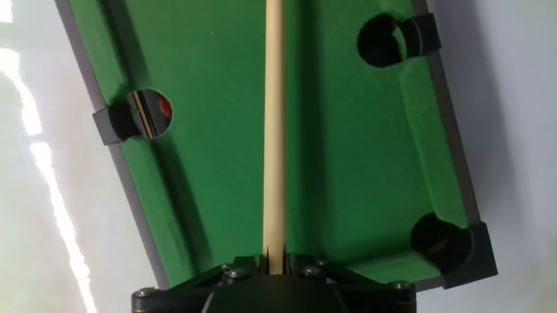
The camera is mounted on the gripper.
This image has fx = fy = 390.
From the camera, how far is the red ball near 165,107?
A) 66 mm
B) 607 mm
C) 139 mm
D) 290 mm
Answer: D)
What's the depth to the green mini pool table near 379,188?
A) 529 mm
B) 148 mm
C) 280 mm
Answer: C)
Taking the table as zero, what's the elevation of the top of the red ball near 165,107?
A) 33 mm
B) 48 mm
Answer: B)
